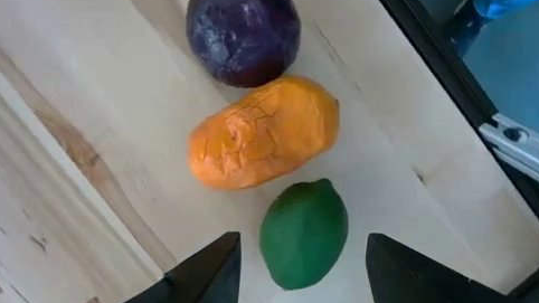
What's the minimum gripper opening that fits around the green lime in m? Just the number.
0.055
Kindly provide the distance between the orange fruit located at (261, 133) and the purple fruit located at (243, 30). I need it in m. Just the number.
0.053
